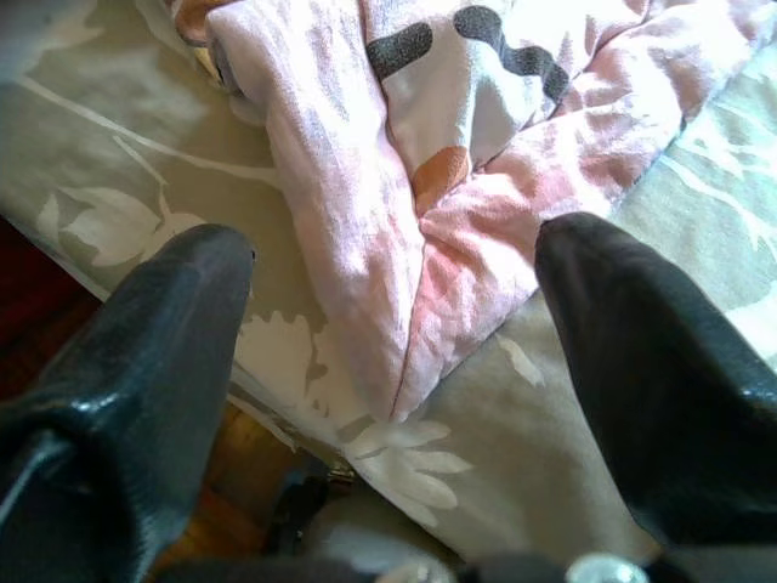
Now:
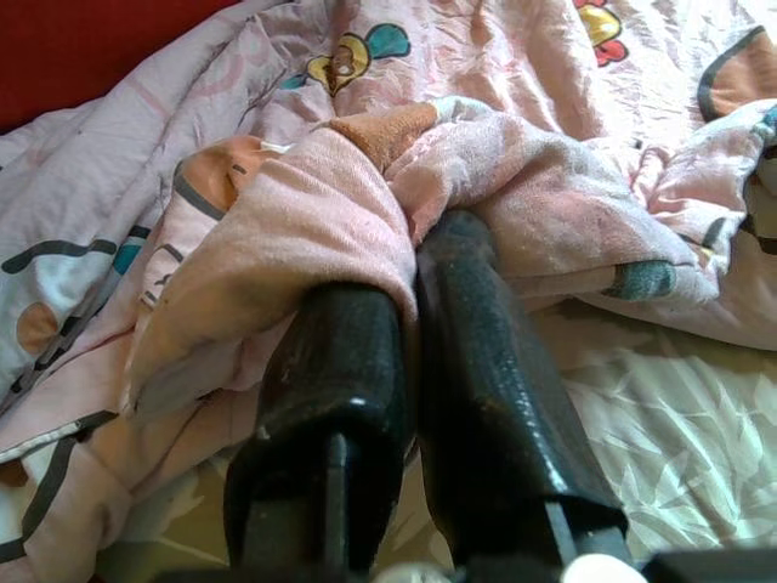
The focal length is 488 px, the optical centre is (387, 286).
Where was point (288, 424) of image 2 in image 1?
on the gripper
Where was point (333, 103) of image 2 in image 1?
out of view
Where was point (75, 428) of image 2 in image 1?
out of view
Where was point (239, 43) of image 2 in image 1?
out of view
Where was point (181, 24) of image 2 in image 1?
out of view
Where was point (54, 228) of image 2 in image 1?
out of view
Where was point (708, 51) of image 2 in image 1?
out of view
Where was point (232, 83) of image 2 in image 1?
out of view
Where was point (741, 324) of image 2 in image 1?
out of view
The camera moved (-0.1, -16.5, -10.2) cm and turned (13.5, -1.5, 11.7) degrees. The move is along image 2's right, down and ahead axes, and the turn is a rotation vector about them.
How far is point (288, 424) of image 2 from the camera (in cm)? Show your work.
In image 1: it moves with the camera, so can't triangulate
Depth ≈ 6.8 cm
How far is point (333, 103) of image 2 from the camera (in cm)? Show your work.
In image 1: out of view, so can't triangulate
Depth ≈ 45.6 cm
